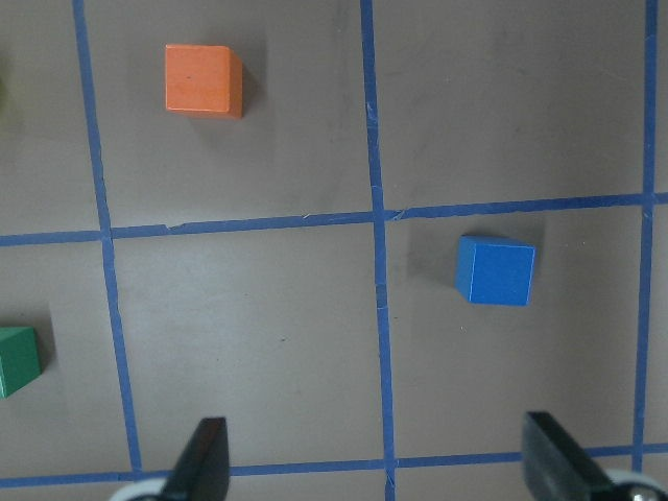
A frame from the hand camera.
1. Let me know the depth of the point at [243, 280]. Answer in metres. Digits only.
0.438
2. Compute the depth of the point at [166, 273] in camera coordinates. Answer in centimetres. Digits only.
43.8
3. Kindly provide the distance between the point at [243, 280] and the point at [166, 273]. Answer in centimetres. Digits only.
7.0
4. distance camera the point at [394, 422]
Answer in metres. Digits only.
0.457
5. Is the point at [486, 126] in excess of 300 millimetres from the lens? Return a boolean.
true
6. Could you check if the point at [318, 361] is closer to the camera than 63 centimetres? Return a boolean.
true
